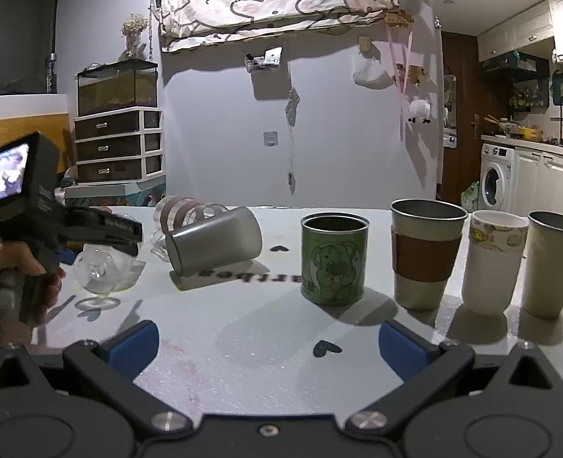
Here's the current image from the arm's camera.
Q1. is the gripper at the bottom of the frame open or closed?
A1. It's open, with its two blue pads wide apart.

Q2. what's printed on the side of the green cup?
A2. It has a cartoon animal, which looks like a bear, drawn in dark lines.

Q3. For this image, determine the depth of the green tin at (333, 260).
A3. About 33.6 cm

Q4. is the spot at (389, 60) nearer to camera compared to the white cup at (492, 262)
(yes/no)
A4. No

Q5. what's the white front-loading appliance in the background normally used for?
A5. Washing clothes

